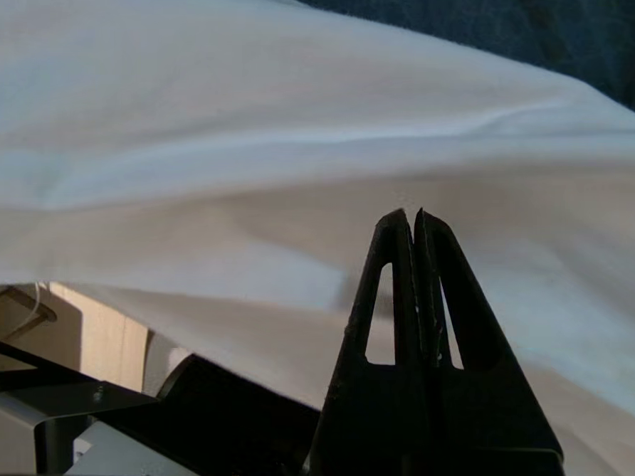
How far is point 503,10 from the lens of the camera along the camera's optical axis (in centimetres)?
11.9

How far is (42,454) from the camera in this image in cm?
41.7

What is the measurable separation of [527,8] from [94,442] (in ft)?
1.406

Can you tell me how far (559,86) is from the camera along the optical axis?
0.369ft

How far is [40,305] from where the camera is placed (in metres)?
1.415

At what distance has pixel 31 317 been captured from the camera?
4.718 ft

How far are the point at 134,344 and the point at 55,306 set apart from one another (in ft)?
0.891

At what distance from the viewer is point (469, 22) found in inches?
4.84

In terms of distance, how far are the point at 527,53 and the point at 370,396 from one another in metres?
0.099

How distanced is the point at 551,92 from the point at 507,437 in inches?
3.45

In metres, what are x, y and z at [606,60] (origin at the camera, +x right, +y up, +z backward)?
(0.075, 0.046, -0.111)

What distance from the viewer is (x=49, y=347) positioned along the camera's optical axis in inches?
59.04

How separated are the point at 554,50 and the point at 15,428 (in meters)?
0.477

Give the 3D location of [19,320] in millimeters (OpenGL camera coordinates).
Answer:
(-880, -246, -1471)

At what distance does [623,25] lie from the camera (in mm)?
107

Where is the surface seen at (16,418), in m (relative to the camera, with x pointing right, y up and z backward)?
(-0.244, -0.148, -0.404)

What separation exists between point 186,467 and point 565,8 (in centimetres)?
40.7

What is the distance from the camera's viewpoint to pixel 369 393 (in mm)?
76
